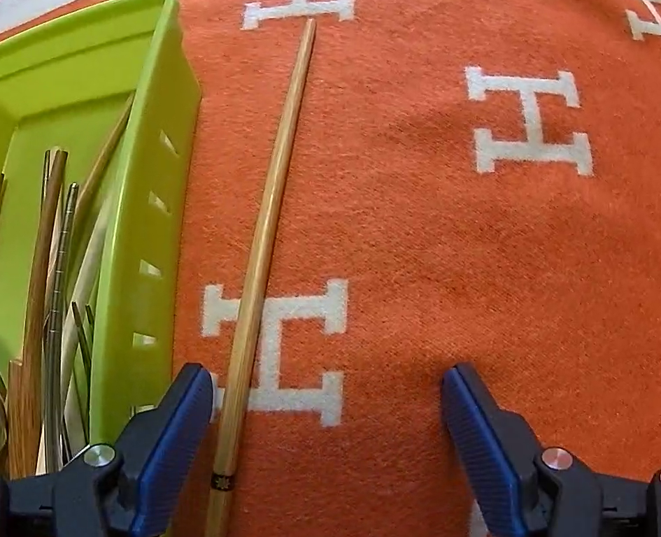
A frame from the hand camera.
Of the tray at (141,224) and the chopstick at (264,237), the one nearer the lens is the tray.
As far as I can tell, the spot at (646,358) is 11.4 cm from the camera.
The distance between the camera and the spot at (103,374) comes out to 8.4 cm.
The spot at (373,121) is at a depth of 13.7 cm.
The distance from the camera to the spot at (313,512) is 11.4 cm.
Straight-line distance, the tray at (141,224) to the chopstick at (264,237): 3.9 cm.
Relative to the spot at (317,473), the spot at (327,11) is further back by 3.1 cm.
Seen from the camera, the spot at (634,33) lies at a depth of 13.6 cm.
